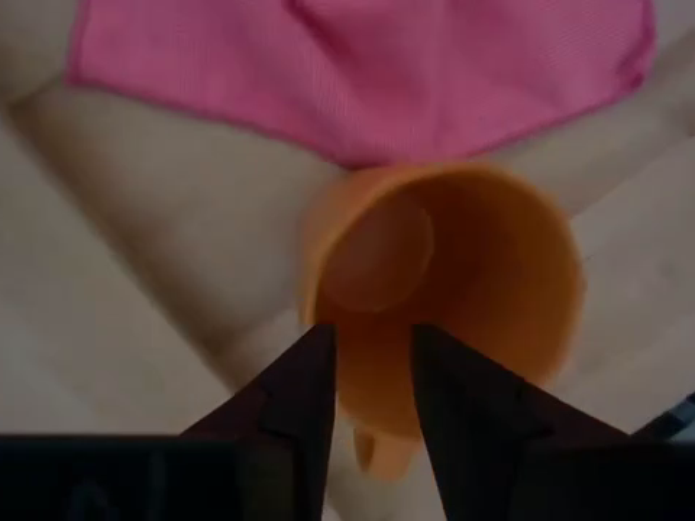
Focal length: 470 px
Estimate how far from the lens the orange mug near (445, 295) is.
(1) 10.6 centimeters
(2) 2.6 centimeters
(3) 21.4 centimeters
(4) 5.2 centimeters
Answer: (3) 21.4 centimeters
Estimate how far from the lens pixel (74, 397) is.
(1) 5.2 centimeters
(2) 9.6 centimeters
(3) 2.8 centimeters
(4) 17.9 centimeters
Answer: (4) 17.9 centimeters
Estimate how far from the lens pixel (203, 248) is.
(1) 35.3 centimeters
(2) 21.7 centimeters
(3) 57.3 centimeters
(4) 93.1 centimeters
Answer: (2) 21.7 centimeters
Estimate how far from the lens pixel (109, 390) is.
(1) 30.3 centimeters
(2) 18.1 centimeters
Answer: (2) 18.1 centimeters
